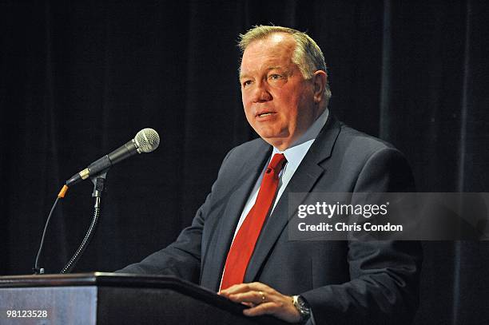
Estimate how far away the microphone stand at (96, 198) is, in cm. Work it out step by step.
Edge pixels: (104, 170), (71, 271)
Physical span across the view ~ 31.3 cm
Span in pixels = sqrt((104 - 71)**2 + (271 - 170)**2) = 106 px
Focal length ~ 1490 px
Depth = focal length * physical span / span in pixels = 1490 * 31.3 / 106 = 440.0 cm
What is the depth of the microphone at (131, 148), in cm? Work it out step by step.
Edge pixels: (65, 183), (159, 136)
Physical span across the view ~ 31.7 cm
Span in pixels = sqrt((159 - 65)**2 + (183 - 136)**2) = 105 px
Depth = focal length * physical span / span in pixels = 1490 * 31.7 / 105 = 449.8 cm
